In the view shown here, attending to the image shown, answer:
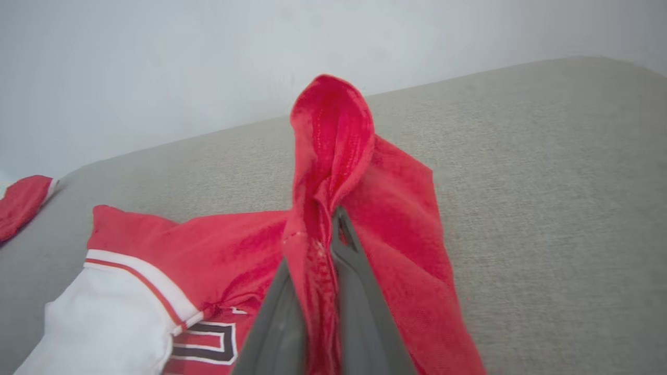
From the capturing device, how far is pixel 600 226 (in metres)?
0.152

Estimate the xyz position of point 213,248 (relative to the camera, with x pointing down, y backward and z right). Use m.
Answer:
(0.033, -0.200, -0.094)

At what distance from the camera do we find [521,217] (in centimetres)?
16.9

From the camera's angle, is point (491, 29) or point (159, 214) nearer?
point (159, 214)

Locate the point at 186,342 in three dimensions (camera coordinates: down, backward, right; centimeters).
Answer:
(9.0, -16.5, -9.7)

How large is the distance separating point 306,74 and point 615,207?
512 millimetres

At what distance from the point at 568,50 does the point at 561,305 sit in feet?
1.774

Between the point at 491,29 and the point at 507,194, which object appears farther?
the point at 491,29

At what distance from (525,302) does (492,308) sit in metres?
0.018

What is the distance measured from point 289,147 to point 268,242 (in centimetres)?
14.9

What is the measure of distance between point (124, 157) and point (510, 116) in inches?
23.70

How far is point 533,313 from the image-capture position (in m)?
0.133

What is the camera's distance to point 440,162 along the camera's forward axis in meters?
0.221

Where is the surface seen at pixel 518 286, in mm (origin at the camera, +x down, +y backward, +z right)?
(46, -143, 106)

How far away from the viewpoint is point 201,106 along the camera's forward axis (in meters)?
0.591

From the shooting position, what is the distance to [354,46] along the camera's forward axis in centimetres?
47.6

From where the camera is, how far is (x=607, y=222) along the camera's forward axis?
0.152 meters

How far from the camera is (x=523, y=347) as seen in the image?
4.92 inches

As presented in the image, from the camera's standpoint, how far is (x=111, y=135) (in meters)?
0.674

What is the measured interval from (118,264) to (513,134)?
0.366m

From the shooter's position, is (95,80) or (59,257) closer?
(59,257)

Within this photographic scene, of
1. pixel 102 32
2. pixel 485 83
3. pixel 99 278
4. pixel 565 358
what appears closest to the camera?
pixel 565 358

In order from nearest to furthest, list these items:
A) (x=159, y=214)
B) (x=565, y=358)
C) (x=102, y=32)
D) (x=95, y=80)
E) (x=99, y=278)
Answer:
(x=565, y=358) < (x=99, y=278) < (x=159, y=214) < (x=102, y=32) < (x=95, y=80)
